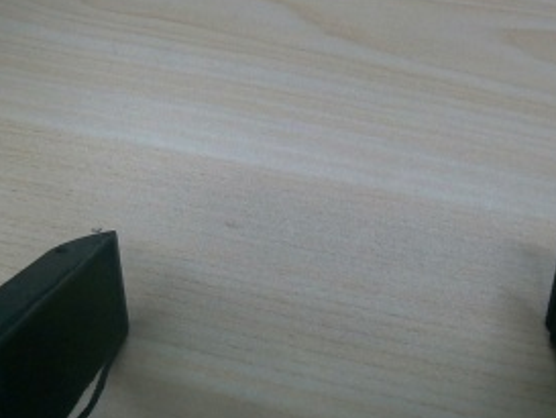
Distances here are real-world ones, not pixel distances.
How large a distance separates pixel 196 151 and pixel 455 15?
0.319 ft

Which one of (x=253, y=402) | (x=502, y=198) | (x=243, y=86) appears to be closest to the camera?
(x=253, y=402)

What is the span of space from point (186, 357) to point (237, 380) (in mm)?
12

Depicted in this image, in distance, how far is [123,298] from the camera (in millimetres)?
82

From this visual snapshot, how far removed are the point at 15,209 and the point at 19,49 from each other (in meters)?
0.06

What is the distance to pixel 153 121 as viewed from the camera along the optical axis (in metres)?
0.13

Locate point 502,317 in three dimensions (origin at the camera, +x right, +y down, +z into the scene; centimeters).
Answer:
(5.1, 2.5, 9.9)

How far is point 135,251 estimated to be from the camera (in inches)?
4.30

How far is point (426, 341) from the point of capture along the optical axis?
0.317 feet

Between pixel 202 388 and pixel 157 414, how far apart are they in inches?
0.41

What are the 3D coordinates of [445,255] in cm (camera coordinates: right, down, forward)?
(4.1, 1.1, 10.6)

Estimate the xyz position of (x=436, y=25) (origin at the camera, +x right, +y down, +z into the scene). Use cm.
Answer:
(5.2, -6.0, 14.3)

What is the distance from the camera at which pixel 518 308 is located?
0.326 ft

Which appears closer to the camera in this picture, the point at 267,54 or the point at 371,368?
the point at 371,368

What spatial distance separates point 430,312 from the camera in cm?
10.0

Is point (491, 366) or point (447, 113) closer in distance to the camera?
point (491, 366)

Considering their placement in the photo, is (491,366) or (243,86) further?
(243,86)

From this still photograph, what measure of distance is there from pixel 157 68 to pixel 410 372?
11.1 cm

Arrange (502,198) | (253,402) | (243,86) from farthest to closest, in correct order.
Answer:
(243,86), (502,198), (253,402)

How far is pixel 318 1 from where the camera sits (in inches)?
5.91

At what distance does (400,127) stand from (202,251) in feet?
0.21

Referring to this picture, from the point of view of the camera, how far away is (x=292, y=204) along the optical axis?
11.4 centimetres

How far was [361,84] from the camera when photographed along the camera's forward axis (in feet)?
0.43
